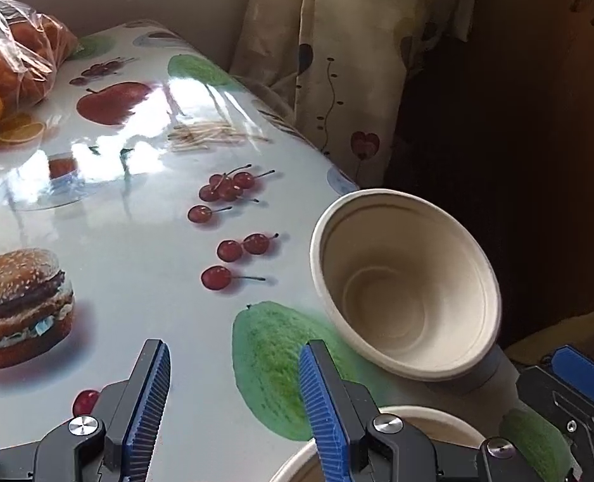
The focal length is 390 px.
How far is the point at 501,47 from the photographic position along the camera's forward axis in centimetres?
71.3

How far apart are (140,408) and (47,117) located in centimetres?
34.9

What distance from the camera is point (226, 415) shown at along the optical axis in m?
0.19

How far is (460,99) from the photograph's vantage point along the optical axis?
833mm

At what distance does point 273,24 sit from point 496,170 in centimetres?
58.6

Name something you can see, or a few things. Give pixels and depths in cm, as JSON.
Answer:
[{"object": "table", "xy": [132, 232], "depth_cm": 25.1}]

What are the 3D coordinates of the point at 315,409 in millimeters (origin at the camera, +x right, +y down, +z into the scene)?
(6, 45, 98)

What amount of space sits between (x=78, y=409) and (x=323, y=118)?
46.1cm

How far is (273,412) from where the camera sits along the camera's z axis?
0.656 ft

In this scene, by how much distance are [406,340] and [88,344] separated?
19.9 cm

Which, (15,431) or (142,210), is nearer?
(15,431)

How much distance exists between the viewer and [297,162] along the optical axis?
1.121ft

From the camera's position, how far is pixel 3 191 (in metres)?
0.24

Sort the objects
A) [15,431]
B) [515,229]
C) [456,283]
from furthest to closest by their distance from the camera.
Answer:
[515,229] > [456,283] > [15,431]

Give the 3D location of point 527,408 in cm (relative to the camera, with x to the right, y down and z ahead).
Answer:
(18.4, 12.4, 24.2)

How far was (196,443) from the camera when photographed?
176 millimetres

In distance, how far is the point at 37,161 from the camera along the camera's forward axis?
0.27 metres

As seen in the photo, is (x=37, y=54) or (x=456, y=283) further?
(x=37, y=54)
